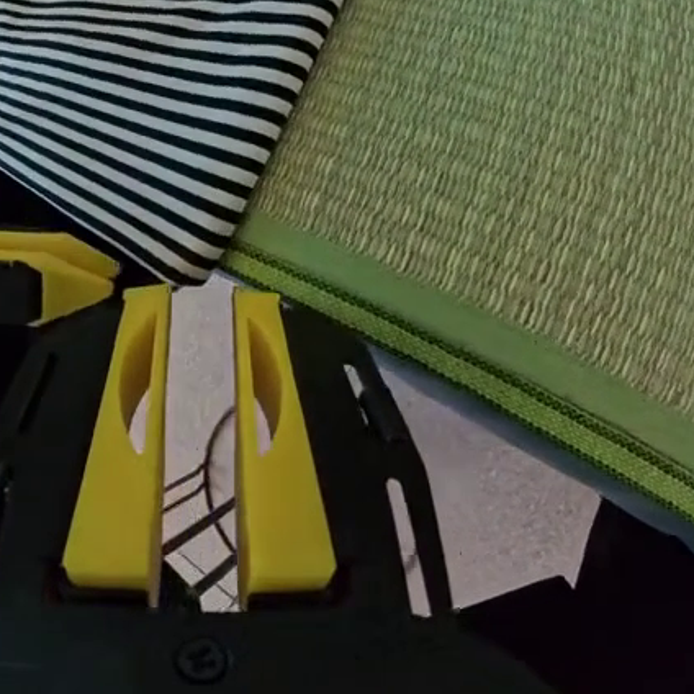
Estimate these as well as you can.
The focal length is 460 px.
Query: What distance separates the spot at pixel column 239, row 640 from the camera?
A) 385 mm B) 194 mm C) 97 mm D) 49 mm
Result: D)
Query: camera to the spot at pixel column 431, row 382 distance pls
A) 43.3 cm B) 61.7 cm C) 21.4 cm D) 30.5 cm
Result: C)
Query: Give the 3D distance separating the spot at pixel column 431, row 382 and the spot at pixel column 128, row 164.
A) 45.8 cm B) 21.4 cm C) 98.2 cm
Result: B)
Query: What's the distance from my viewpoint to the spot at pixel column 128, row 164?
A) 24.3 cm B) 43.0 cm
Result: A)
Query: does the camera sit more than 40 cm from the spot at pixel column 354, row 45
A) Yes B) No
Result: B)
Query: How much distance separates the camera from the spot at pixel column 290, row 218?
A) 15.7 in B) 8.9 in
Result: B)
